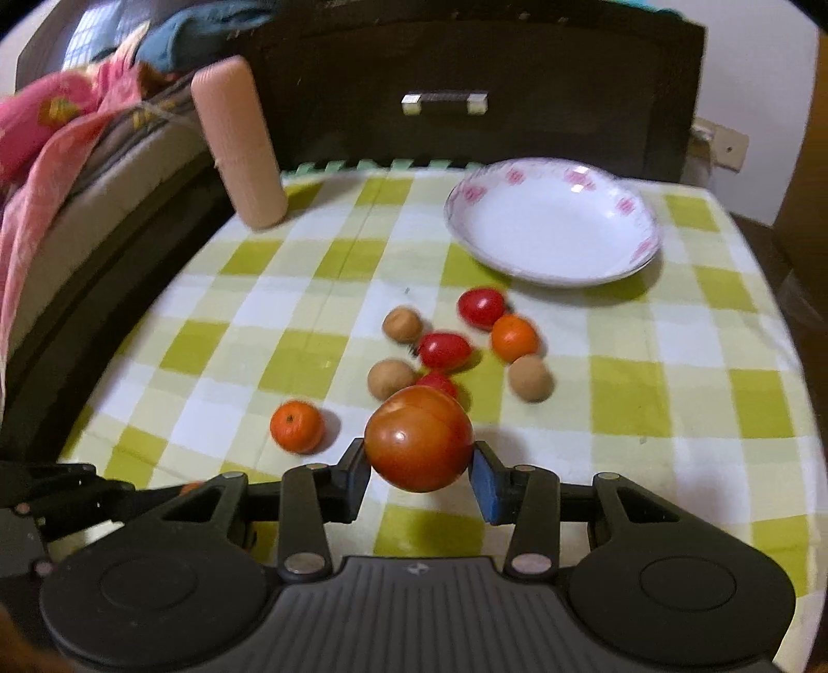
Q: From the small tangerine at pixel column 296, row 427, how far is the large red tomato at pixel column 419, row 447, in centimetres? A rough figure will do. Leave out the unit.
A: 11
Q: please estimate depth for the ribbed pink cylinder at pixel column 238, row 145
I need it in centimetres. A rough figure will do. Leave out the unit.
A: 30
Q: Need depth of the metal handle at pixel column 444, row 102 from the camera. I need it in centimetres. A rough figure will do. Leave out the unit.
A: 35
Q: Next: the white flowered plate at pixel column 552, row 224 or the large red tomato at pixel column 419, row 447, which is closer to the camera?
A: large red tomato
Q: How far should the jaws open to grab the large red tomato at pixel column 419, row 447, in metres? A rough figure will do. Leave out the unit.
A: 0.04
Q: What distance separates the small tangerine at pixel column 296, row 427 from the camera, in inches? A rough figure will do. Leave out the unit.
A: 8
